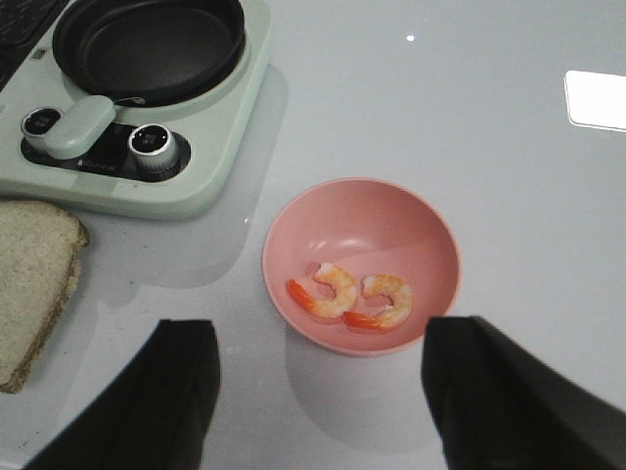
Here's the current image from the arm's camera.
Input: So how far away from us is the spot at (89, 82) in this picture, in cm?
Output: About 39.8 centimetres
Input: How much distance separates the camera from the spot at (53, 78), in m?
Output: About 0.419 metres
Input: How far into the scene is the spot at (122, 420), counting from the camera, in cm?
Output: About 8.0 centimetres
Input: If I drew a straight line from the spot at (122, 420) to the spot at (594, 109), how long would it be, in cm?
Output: About 52.7 centimetres
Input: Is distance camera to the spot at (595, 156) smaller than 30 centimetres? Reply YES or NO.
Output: NO
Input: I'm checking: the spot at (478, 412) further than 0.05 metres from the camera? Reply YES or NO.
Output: YES
